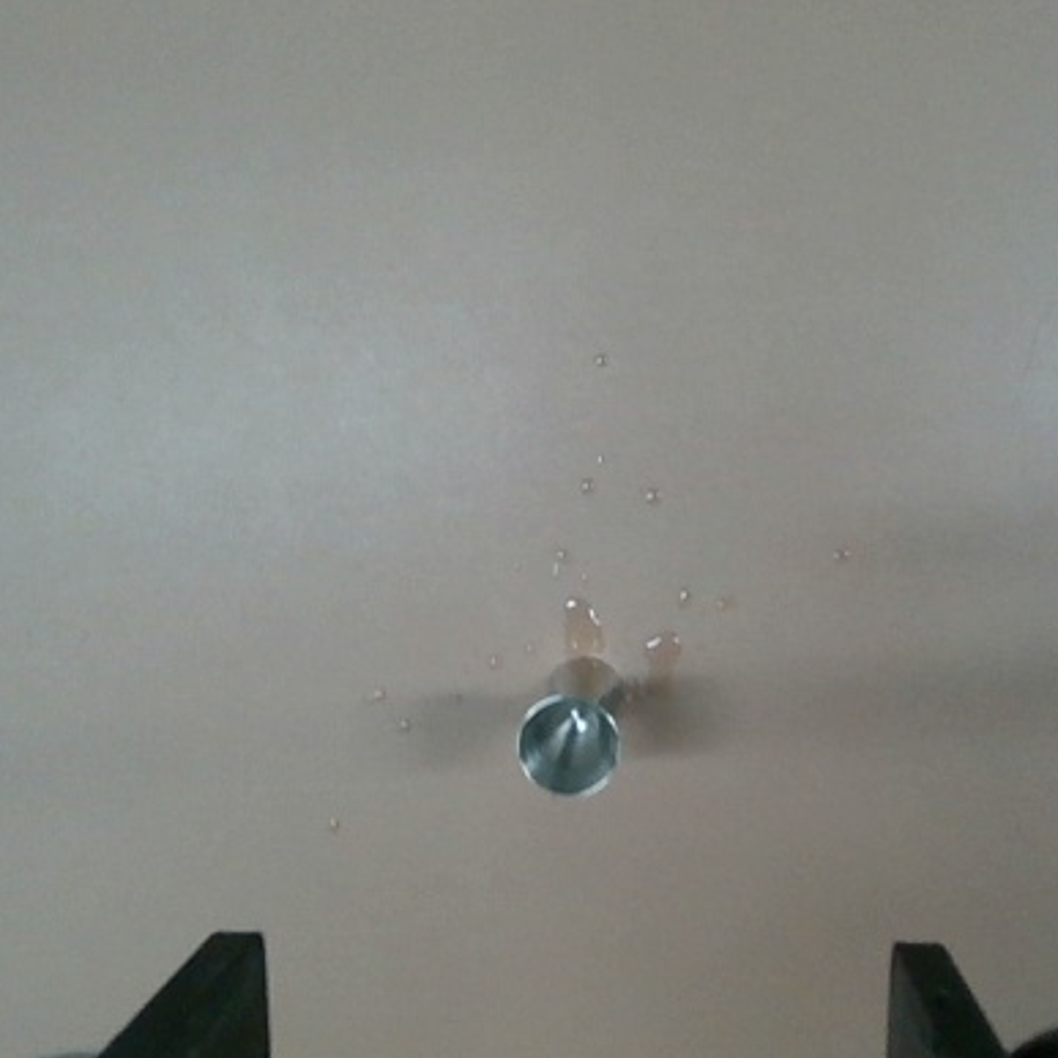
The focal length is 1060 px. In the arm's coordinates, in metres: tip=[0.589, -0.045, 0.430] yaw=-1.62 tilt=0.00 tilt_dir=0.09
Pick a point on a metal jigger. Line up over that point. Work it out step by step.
Metal jigger: pixel (567, 744)
Where the gripper would land: (629, 638)
Gap right in the picture ≈ -0.027 m
Gap up in the picture ≈ -0.036 m
Picture right, in the arm's axes = (cos(yaw), sin(yaw)) = (cos(-1.62), sin(-1.62)) = (-0.049, -0.999)
Picture up, in the arm's axes = (-sin(yaw), cos(yaw)) = (0.999, -0.049)
Move = gap right · picture right + gap up · picture up = -0.027 · (-0.049, -0.999) + (-0.036) · (0.999, -0.049) = (-0.035, 0.029) m
Target = tip + move = (0.589, -0.045) + (-0.035, 0.029) = (0.554, -0.016) m
Length of the move = √((-0.035)² + 0.029²) = 0.045 m
Lined up before the move (within 0.02 m)? 0.045 ≥ 0.02, so no
